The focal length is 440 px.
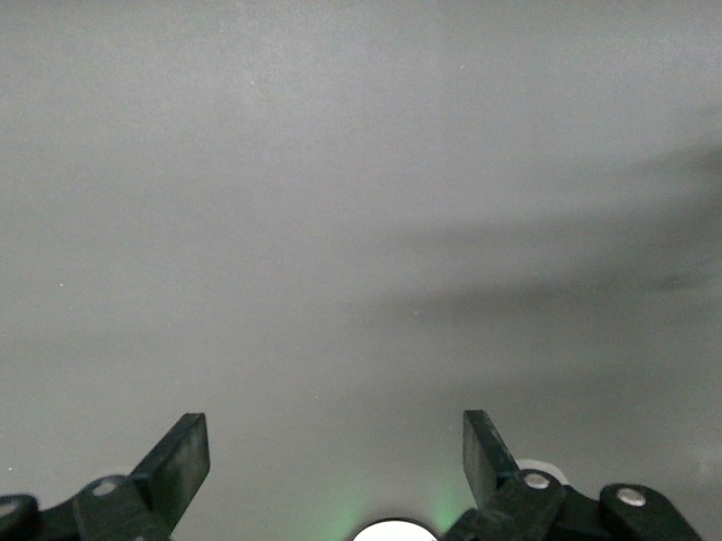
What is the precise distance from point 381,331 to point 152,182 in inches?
13.19

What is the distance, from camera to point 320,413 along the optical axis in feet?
2.008

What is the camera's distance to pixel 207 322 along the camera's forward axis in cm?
57.3

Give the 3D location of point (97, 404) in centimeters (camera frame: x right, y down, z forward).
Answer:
(-38.0, 18.4, 61.7)

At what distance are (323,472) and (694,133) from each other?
25.31 inches

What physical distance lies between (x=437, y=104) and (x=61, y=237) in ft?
1.587

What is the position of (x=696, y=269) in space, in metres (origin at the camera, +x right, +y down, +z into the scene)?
(0.408, -0.007, 0.532)

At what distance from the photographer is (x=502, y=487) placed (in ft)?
0.361

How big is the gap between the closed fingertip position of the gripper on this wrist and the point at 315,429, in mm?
487

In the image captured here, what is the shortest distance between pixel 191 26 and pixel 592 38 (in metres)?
0.428

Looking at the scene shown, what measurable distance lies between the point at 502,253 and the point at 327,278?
0.713 feet

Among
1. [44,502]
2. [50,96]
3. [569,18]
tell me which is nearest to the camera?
[569,18]

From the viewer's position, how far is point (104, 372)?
60.0 cm

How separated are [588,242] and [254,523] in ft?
2.082

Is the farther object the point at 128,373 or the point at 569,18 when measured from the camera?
the point at 128,373

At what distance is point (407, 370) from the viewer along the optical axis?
587 mm

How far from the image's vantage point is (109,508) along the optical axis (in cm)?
9.7

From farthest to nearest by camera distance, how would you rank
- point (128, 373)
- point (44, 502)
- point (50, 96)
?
point (44, 502) > point (128, 373) > point (50, 96)

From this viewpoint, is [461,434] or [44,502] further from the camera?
[44,502]

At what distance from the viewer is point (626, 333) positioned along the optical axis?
56.1 cm

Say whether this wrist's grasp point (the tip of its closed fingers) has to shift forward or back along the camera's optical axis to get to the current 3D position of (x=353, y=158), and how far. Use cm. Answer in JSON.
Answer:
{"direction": "forward", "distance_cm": 33.9}

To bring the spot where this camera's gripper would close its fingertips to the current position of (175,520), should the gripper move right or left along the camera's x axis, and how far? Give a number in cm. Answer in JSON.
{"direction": "left", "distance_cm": 4.6}

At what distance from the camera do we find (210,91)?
48.5 centimetres

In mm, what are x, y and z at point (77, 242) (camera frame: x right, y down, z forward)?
(-360, -41, 543)

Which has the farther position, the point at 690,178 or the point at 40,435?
the point at 40,435

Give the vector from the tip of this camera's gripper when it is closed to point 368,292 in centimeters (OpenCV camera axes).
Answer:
(1.5, -4.1, 39.0)

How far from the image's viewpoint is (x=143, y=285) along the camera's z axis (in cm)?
55.9
